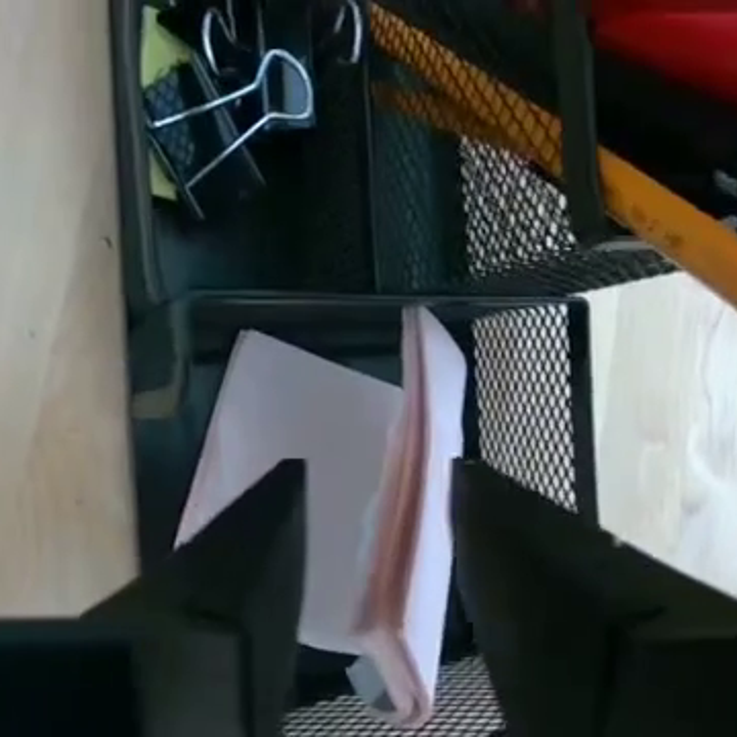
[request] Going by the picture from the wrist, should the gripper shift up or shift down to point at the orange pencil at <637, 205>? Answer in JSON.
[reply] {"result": "up"}
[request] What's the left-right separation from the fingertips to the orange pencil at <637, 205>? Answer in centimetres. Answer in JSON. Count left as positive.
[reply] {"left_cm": -3.8}
